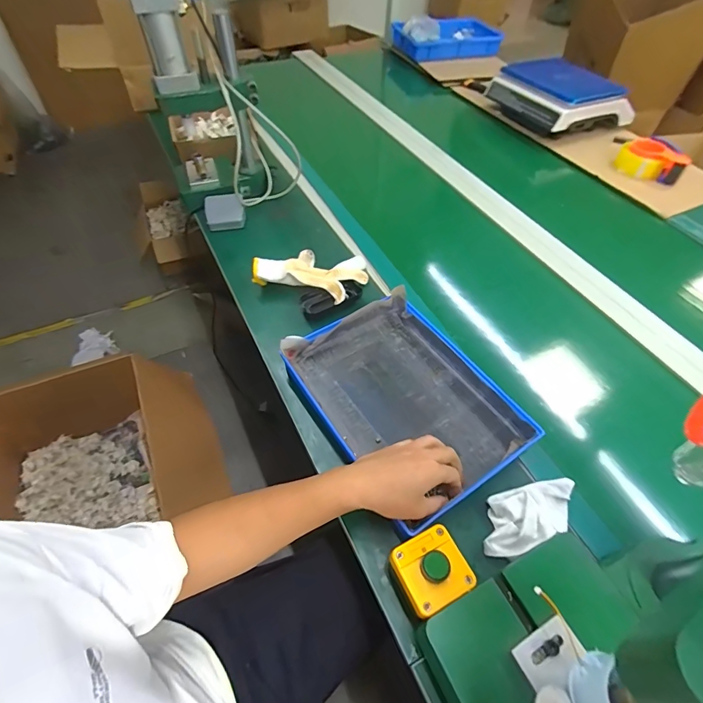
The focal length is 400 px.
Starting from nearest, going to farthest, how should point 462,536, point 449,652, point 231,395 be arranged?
point 449,652, point 462,536, point 231,395

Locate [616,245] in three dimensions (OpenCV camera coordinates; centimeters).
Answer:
(86.8, -34.7, 132.5)

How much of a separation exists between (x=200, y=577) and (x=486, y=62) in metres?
1.864

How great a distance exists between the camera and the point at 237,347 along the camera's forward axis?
1.490 metres

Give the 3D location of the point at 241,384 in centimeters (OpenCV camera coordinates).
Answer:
(-41.0, 12.3, 150.4)

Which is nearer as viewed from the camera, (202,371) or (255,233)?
(255,233)

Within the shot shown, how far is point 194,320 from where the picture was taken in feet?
5.465

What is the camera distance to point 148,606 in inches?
15.21

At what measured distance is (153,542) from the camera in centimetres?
41.1

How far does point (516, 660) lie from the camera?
35.9cm

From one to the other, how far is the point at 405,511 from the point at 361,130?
1.712 metres

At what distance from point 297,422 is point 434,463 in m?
0.216

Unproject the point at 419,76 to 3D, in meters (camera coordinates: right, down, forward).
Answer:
(0.269, -1.084, 1.592)

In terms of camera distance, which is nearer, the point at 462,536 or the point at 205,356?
the point at 462,536

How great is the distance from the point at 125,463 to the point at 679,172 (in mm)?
1763

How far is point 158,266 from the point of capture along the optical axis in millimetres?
1833

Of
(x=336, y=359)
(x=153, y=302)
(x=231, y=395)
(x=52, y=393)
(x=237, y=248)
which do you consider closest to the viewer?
(x=336, y=359)

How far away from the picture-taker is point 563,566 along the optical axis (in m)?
0.408

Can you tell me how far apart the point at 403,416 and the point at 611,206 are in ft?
3.797

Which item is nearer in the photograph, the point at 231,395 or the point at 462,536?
the point at 462,536

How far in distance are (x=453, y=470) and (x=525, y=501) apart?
10.5 centimetres

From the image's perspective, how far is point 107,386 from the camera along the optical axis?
1160 mm

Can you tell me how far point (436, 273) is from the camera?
8.412 ft
